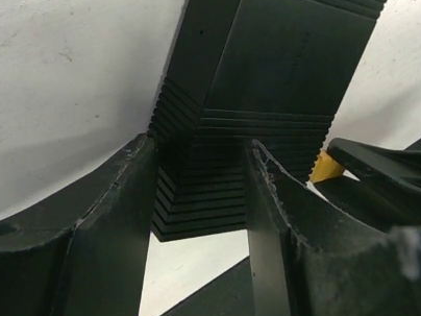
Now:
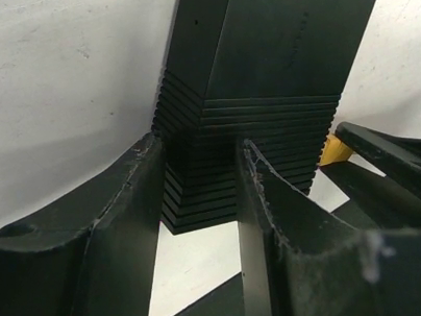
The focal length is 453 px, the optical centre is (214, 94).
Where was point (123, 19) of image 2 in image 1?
[106, 21]
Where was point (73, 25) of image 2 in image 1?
[54, 28]
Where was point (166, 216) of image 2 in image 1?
[154, 222]
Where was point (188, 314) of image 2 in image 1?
[179, 310]
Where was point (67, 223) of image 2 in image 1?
on the gripper
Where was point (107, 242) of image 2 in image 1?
on the gripper
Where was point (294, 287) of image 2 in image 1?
on the gripper
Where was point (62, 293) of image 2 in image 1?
on the gripper
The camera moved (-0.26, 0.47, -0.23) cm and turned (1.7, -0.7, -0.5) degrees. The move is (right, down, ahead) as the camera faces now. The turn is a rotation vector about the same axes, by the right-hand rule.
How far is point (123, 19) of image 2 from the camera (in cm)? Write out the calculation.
Match in image 1: (106, 21)
Lens distortion: small
With the camera's turn undone = (106, 21) rotated by (-1.7, 0.7, 0.5) degrees = (113, 34)
Disparity in y = 34 − 19 = 15 px
Pixels from centre = 34 − 94 = -60 px
Depth = (focal length × move down − pixels from centre × move ahead) ÷ disparity = (453 × 0.47 − (-60) × (-0.23)) ÷ 15 = (212.91 − 13.8) ÷ 15 = 199.11 ÷ 15 = 13.3 cm
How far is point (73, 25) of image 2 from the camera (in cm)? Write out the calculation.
Match in image 1: (54, 28)
Lens distortion: small
With the camera's turn undone = (54, 28) rotated by (-1.7, 0.7, 0.5) degrees = (61, 41)
Disparity in y = 41 − 25 = 16 px
Pixels from centre = 41 − 94 = -53 px
Depth = (focal length × move down − pixels from centre × move ahead) ÷ disparity = (453 × 0.47 − (-53) × (-0.23)) ÷ 16 = (212.91 − 12.19) ÷ 16 = 200.72 ÷ 16 = 12.5 cm
